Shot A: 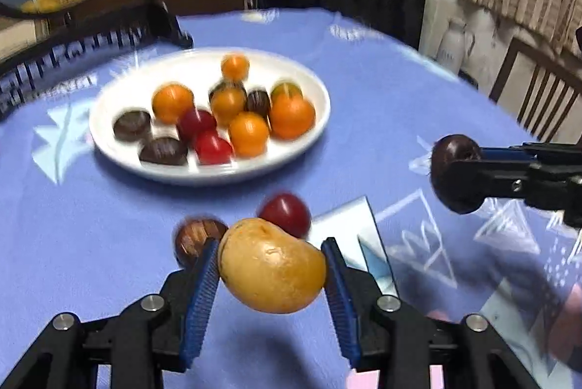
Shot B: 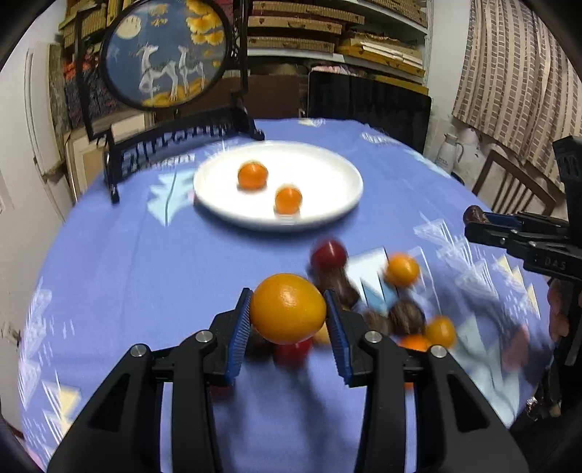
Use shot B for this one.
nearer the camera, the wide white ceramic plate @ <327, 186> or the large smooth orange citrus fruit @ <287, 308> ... large smooth orange citrus fruit
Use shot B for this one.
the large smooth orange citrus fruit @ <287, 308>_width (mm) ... 37
